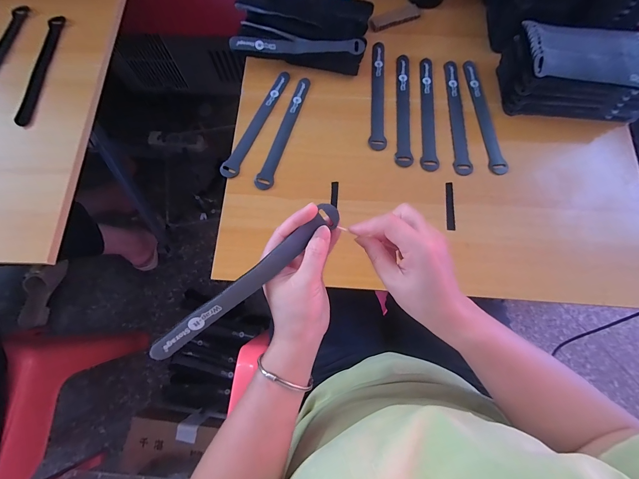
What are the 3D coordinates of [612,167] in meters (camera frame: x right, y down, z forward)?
(0.441, -0.108, 0.419)

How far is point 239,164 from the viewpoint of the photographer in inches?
16.37

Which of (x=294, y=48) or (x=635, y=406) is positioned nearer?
(x=294, y=48)

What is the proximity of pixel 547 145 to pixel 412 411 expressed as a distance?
0.450 m

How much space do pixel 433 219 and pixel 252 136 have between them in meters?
0.296

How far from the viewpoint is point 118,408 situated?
2.632ft

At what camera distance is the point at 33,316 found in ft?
2.707

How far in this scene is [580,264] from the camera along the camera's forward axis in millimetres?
387

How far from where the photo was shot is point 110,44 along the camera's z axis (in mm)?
454

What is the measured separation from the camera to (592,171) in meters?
0.419

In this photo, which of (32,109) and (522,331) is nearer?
(32,109)

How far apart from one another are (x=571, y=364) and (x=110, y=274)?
1.487 metres

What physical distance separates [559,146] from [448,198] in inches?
8.46

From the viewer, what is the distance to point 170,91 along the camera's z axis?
104.9 cm

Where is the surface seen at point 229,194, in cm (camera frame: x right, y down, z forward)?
(-13.0, -6.5, 40.2)

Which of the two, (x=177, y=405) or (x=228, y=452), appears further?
(x=177, y=405)

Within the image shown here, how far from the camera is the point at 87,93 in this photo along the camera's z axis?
0.420 meters

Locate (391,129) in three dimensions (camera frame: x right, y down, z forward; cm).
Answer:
(11.1, -17.0, 43.0)

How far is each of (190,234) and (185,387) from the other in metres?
0.452

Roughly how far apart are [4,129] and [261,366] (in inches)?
20.78

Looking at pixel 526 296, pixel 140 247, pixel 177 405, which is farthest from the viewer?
pixel 140 247

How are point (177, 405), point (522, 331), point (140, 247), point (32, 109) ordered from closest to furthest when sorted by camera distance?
point (32, 109) < point (177, 405) < point (140, 247) < point (522, 331)

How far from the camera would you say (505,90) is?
43.2cm
